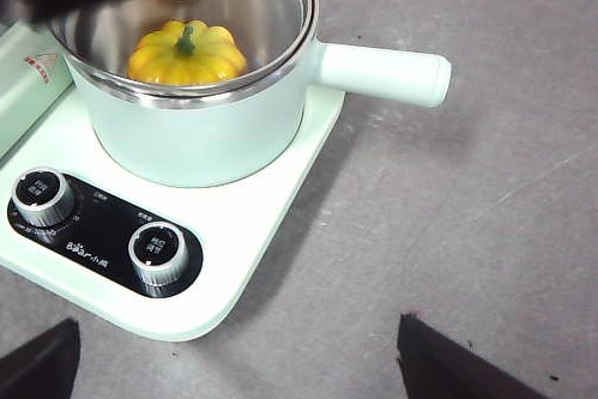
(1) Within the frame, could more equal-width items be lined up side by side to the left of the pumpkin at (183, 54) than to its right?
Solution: no
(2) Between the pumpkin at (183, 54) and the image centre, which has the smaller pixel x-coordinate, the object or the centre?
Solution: the object
